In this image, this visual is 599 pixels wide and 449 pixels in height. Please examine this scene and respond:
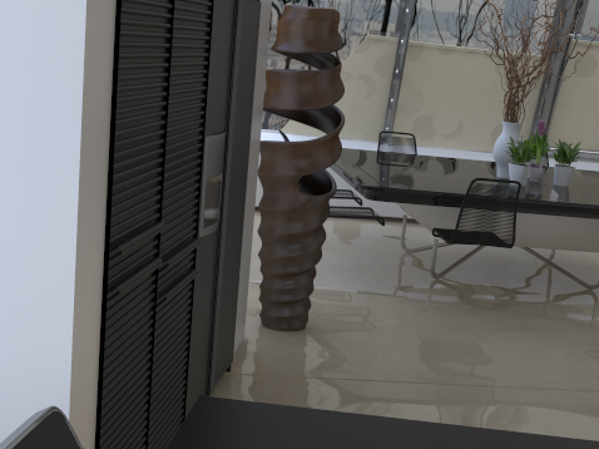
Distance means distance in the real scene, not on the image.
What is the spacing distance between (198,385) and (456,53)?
6860 mm

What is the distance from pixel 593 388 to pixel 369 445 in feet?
12.7

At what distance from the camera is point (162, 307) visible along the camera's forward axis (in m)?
4.02

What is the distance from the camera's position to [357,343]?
20.8ft

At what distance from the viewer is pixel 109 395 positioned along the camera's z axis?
134 inches

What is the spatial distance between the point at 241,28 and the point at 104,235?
1907 millimetres

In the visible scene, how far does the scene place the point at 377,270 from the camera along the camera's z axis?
335 inches

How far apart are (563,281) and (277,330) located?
321cm

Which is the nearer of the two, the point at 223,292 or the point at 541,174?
the point at 223,292

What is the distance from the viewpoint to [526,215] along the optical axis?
7896 mm

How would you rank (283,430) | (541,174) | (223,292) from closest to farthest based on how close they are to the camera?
(283,430) < (223,292) < (541,174)

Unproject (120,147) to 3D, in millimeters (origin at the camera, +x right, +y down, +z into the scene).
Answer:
(-515, -220, 3303)

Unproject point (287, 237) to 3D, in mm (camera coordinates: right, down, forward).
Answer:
(-65, 77, 6319)

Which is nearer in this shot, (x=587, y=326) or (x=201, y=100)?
(x=201, y=100)

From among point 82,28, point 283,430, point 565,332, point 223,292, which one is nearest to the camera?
point 283,430

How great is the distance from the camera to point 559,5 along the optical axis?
1085 cm

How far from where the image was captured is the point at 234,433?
2300mm

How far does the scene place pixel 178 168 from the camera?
13.2 ft

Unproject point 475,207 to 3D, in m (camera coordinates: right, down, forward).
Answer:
(1.21, -0.12, 7.59)

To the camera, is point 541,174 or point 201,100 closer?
point 201,100

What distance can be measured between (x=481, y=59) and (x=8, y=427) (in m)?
8.59

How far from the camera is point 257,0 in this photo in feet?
17.3

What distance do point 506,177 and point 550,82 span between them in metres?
2.67
